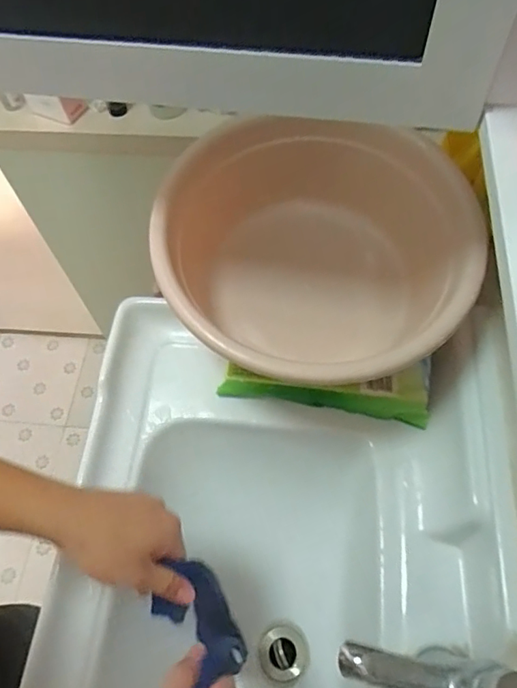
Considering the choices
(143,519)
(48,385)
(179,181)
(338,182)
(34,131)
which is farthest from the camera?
(48,385)

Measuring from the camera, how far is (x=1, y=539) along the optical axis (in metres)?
1.333

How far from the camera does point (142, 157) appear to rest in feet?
2.839

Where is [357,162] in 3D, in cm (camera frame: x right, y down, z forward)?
(12.7, -23.2, 64.8)

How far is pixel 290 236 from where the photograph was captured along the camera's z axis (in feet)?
2.265

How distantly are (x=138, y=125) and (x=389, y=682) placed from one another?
0.811m

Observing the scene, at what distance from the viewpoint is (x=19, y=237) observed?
1.909 metres

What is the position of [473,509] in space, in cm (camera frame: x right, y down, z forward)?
(22.9, 17.7, 54.0)

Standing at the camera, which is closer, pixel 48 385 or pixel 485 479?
pixel 485 479

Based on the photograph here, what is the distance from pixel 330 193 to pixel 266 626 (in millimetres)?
575

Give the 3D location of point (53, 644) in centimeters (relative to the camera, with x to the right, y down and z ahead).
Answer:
(-20.8, 30.5, 51.4)

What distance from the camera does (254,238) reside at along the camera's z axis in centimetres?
68.1

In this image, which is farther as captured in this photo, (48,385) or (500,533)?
(48,385)

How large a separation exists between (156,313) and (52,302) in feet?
4.804

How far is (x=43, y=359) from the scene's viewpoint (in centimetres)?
156.2

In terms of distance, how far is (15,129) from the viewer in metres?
0.856

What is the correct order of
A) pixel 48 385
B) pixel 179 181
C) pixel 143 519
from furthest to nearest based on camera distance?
pixel 48 385
pixel 179 181
pixel 143 519

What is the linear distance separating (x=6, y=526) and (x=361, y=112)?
1.335 ft

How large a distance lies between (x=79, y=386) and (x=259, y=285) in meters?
1.023

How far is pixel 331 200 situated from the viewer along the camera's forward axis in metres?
0.678

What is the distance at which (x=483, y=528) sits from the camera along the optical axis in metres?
0.535

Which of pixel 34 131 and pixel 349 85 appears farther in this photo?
pixel 34 131

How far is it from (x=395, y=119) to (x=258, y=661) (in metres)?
0.638
